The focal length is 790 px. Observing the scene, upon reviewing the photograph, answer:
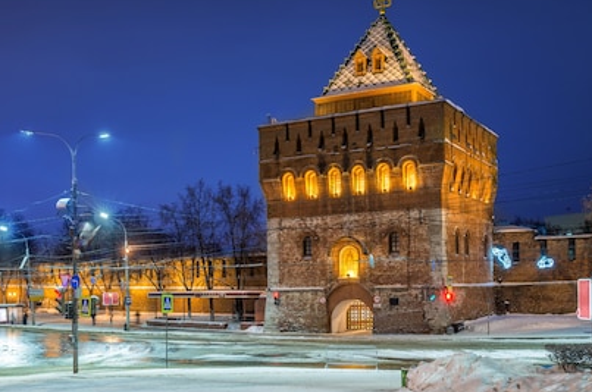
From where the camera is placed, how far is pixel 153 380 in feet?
73.9

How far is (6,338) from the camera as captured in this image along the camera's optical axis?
47.1 metres

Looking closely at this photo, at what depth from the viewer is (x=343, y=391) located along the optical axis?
64.1ft

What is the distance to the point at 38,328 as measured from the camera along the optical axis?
182 ft

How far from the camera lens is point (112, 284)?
7493cm

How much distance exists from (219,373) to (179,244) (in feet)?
149

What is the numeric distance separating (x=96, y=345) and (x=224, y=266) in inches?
964

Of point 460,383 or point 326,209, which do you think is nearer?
point 460,383

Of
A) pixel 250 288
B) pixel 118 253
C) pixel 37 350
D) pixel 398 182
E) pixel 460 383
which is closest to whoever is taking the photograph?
pixel 460 383

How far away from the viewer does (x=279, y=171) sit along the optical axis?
49.7 meters

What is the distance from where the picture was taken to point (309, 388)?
2030 cm

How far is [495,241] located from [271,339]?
18.6m

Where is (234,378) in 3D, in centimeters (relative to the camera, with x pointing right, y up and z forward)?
(-185, -548, 2351)

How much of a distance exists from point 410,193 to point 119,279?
122 ft

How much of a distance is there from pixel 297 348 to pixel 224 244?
30003 millimetres

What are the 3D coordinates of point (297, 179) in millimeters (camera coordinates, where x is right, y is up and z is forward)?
(79, 995, 49394)

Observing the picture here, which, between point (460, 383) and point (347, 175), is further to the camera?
point (347, 175)

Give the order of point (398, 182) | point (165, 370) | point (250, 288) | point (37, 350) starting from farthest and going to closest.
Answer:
point (250, 288)
point (398, 182)
point (37, 350)
point (165, 370)

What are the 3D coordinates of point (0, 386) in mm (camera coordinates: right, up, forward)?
(-8284, -5354, 21564)

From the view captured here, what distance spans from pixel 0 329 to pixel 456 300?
31.8 m

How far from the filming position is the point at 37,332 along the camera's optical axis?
52.6m

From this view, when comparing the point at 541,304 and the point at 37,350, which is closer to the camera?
the point at 37,350

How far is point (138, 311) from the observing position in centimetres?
6659
